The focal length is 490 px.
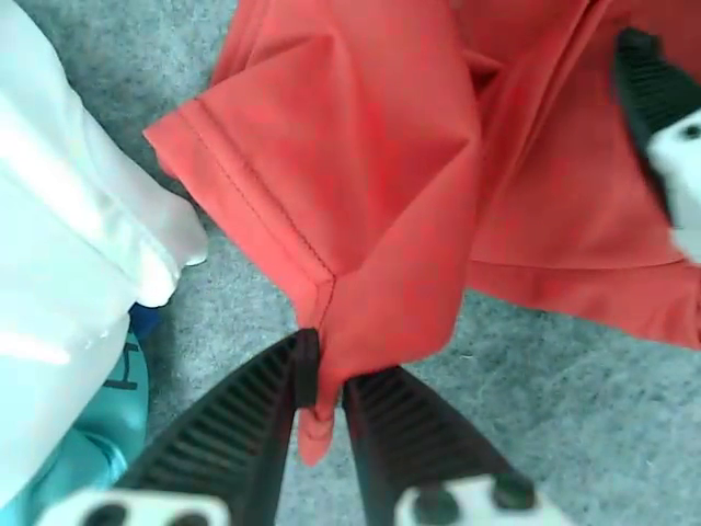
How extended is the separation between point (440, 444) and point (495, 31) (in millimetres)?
127

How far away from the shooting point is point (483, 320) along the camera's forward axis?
204mm

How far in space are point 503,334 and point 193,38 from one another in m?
0.162

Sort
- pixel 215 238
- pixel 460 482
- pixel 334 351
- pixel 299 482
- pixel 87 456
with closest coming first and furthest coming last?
pixel 460 482
pixel 334 351
pixel 87 456
pixel 215 238
pixel 299 482

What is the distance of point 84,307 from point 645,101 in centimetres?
15.9

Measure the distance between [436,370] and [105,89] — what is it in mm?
166

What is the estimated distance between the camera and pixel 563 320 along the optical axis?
204mm

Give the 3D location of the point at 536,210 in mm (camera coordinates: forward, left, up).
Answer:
(166, -63, 18)

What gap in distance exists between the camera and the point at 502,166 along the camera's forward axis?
160 millimetres

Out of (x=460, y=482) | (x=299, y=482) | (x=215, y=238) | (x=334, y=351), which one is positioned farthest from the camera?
(x=299, y=482)

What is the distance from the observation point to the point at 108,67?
0.562 feet

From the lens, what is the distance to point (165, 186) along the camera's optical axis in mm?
184

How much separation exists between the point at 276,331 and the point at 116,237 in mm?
79

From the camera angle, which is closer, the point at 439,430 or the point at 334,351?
the point at 439,430

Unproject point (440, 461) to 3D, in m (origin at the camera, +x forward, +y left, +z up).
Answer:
(0.085, -0.016, -0.034)

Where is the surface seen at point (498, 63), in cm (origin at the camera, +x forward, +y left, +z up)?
(15.4, -4.7, 6.3)

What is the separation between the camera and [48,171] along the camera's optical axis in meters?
0.138

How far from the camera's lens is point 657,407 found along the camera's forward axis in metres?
0.218

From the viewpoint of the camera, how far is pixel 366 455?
9.5 centimetres

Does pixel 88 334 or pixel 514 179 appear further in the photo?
pixel 514 179

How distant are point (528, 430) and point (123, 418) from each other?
6.57 inches

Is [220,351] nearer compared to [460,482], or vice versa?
[460,482]

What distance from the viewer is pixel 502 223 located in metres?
0.170
